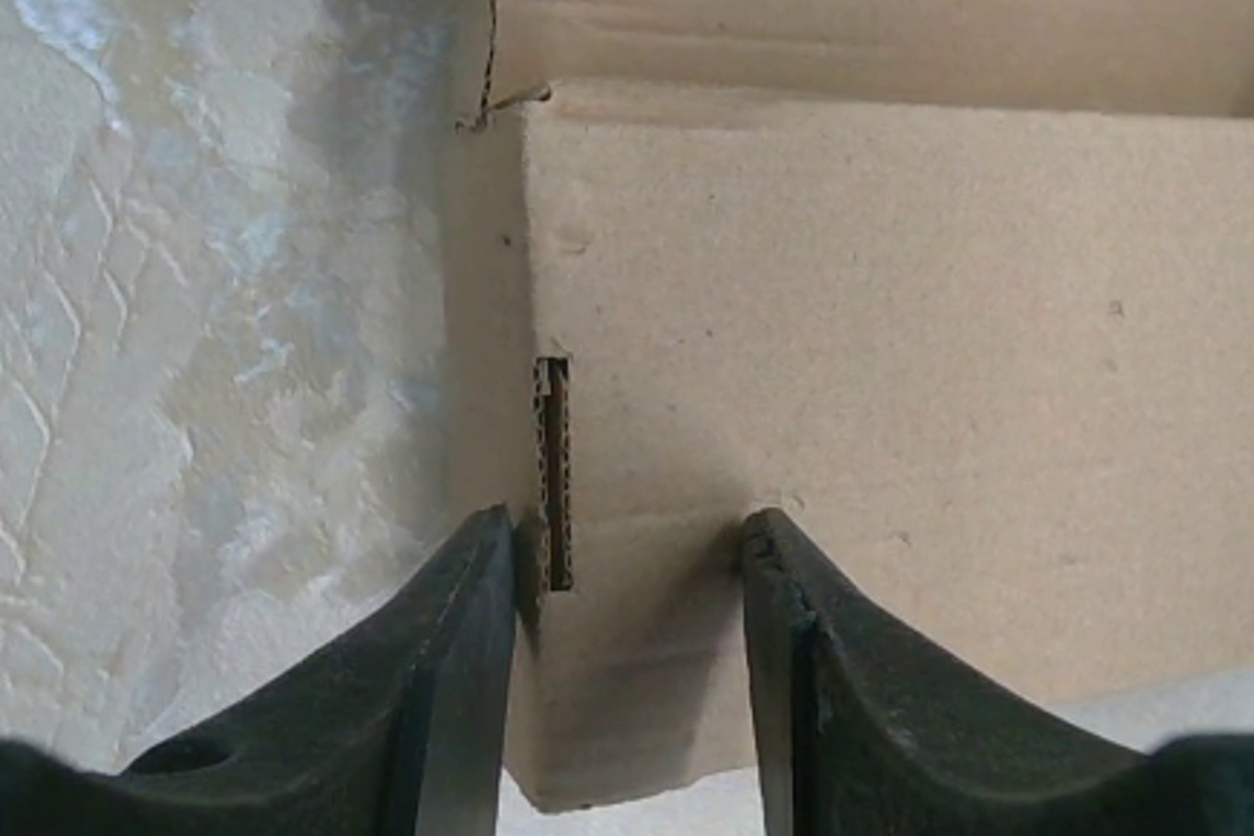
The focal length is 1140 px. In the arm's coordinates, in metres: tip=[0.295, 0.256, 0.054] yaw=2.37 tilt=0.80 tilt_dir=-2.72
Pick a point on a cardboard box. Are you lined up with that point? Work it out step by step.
Cardboard box: pixel (1111, 384)
Spot straight below the gripper: (624, 536)
Gap right in the image ≈ 0.076 m
Gap up in the image ≈ 0.017 m
Image right, in the arm's axes = (cos(yaw), sin(yaw)) = (cos(2.37), sin(2.37)) = (-0.717, 0.697)
Image up, in the arm's axes = (-sin(yaw), cos(yaw)) = (-0.697, -0.717)
Move = gap right × image right + gap up × image up = 0.076 × (-0.717, 0.697) + 0.017 × (-0.697, -0.717) = (-0.066, 0.041) m
Goal = tip + move = (0.295, 0.256) + (-0.066, 0.041) = (0.229, 0.297) m
Distance to move = √((-0.066)² + 0.041²) = 0.078 m
Lined up (within 0.02 m)? 0.078 ≥ 0.02, so no
